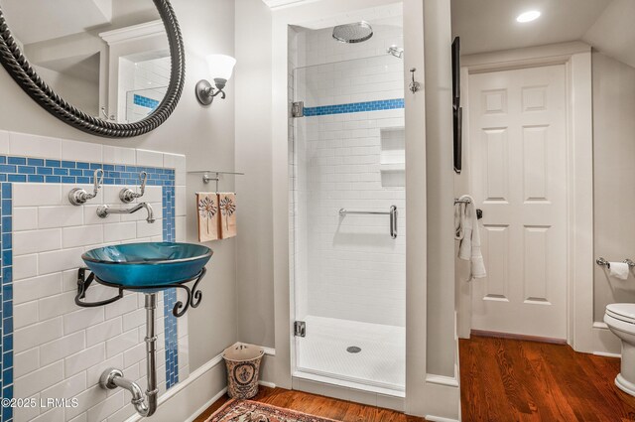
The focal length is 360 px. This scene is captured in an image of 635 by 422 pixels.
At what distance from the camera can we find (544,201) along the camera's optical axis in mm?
2980

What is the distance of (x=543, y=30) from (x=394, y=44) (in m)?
1.32

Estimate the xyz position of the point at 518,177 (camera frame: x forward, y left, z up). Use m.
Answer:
(3.04, -1.69, 0.28)

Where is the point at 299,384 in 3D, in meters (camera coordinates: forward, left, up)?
(2.18, 0.11, -1.05)

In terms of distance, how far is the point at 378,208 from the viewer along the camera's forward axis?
245 centimetres

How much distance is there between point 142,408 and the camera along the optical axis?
4.62 ft

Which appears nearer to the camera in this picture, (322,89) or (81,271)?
(81,271)

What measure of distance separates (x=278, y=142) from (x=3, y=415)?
166 centimetres

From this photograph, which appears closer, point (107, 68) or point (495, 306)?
point (107, 68)

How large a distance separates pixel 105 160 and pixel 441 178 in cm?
157

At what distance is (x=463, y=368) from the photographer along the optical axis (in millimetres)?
2512

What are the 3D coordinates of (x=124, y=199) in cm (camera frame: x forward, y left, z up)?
(151, 81, 5)

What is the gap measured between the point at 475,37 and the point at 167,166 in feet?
8.10

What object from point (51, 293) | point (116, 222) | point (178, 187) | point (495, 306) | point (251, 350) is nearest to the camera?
point (51, 293)

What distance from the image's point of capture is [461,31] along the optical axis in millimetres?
2680

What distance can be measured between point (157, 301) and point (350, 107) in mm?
1636

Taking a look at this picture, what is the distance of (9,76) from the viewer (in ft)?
3.73

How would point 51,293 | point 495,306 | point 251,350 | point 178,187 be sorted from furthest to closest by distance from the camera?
point 495,306 → point 251,350 → point 178,187 → point 51,293

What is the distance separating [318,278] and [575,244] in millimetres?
2012

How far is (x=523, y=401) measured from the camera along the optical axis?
208 centimetres

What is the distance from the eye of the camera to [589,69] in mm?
2709

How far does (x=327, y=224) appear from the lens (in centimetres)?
247
